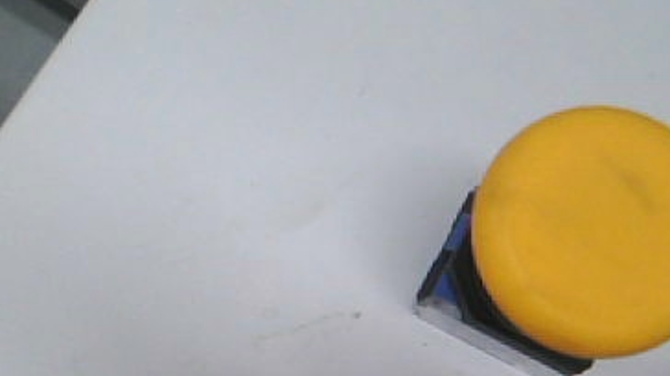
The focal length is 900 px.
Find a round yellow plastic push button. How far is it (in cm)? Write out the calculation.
Location: (597, 211)
Opposite edges: (599, 107), (599, 356)
Span in the image = 356 − 107 = 249 px
True span ≈ 3.8 cm
Distance = focal length × true span / span in the image = 900 × 3.8 / 249 = 13.7 cm
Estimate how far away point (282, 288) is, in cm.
20.4
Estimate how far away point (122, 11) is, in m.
0.209
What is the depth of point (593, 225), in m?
0.134
